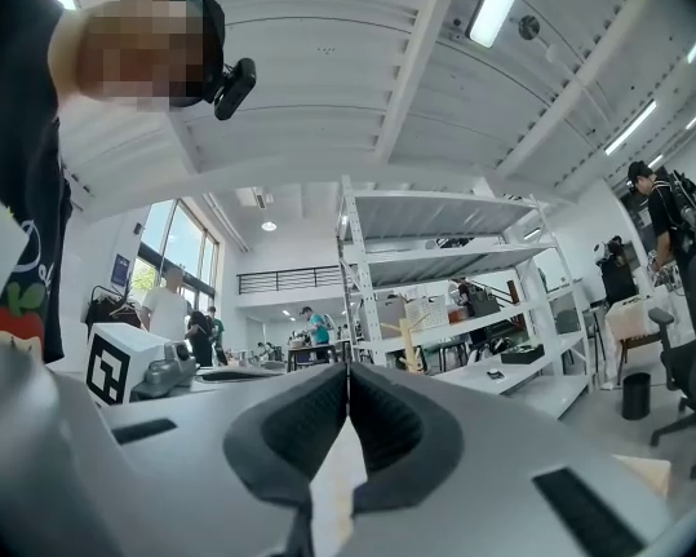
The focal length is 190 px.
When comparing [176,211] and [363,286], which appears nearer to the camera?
[363,286]

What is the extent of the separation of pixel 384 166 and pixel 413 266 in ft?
4.200

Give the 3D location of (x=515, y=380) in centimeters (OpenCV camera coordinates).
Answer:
(95.3, 59.2, 84.0)

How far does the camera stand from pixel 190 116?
3.524 ft

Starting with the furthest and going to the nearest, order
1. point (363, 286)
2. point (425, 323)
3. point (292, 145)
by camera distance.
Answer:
1. point (292, 145)
2. point (425, 323)
3. point (363, 286)

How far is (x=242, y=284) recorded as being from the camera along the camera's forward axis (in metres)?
6.210

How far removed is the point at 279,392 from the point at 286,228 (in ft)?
22.902

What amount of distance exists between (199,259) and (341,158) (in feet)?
16.983

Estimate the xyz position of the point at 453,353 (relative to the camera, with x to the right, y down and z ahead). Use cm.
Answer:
(163.6, 117.3, 271.9)

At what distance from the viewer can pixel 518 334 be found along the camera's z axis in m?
3.453

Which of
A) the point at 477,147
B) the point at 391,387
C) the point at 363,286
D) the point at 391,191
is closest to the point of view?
the point at 391,387

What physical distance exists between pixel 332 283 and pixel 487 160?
217.59 inches

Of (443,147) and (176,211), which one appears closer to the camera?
(443,147)

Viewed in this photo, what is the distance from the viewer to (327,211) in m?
6.165

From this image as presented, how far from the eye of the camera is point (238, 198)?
484.0 cm

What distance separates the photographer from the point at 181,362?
0.152 metres

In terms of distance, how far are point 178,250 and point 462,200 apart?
565.9cm

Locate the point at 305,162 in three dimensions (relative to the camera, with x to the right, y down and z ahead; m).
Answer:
(-0.427, -1.160, 1.738)

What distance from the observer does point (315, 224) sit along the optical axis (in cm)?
674.6

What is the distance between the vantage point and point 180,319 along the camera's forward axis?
5.070ft

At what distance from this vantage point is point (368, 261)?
946mm

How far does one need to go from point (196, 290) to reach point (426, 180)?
5801mm

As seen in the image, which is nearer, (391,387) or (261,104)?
(391,387)
